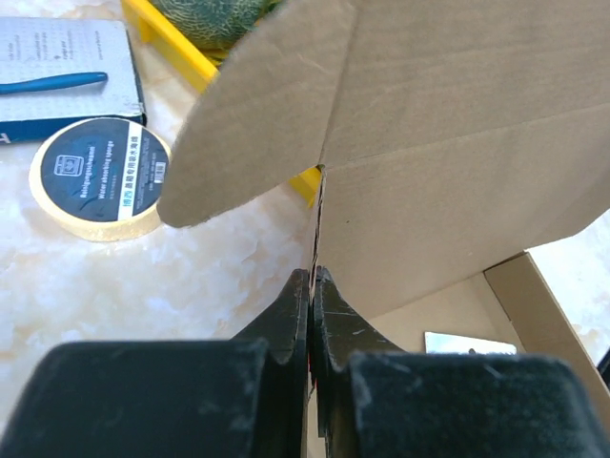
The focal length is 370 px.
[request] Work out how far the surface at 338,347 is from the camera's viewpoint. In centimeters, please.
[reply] 7.3cm.
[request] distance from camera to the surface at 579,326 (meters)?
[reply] 0.425m.
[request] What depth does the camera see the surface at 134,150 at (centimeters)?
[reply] 31.2cm.
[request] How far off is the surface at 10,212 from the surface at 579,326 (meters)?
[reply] 0.585m.
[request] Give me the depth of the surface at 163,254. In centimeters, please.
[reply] 32.5cm.
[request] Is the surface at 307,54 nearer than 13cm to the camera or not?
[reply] Yes.
